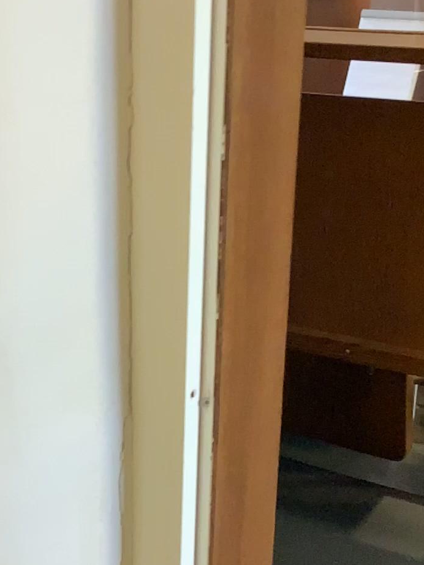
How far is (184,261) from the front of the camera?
689 millimetres

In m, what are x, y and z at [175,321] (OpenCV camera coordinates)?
(-0.03, 0.03, 0.70)

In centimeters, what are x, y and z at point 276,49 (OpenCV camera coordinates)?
(5, -16, 70)

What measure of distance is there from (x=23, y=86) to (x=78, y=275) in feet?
0.43

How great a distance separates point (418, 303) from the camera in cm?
161

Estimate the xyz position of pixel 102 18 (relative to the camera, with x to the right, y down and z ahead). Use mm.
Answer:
(-72, -172, 656)

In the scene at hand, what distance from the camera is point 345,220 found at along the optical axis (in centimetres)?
164

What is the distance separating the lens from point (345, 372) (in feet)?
6.13

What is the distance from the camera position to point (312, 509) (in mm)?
1657

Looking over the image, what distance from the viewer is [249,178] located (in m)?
0.73

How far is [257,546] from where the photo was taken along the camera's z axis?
0.84 m

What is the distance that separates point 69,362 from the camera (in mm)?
693

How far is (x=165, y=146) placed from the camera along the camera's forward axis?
0.67 metres
